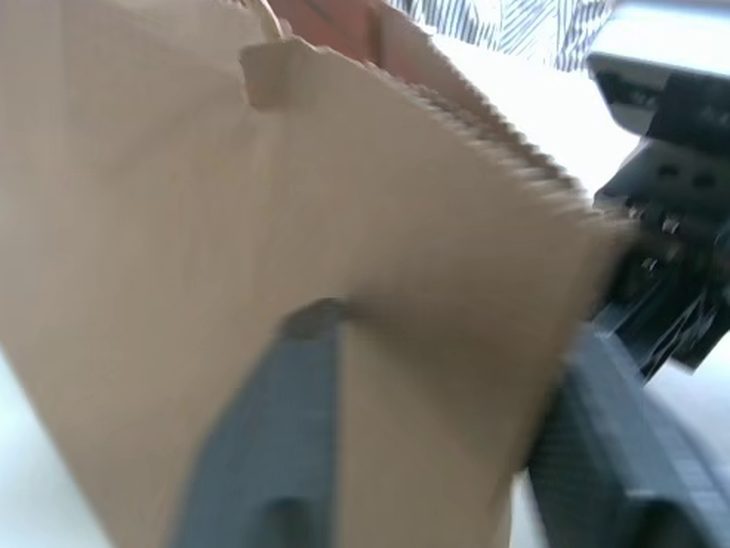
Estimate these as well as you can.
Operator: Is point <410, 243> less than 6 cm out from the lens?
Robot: no
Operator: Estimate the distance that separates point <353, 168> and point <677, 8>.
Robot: Around 94 mm, point to point.
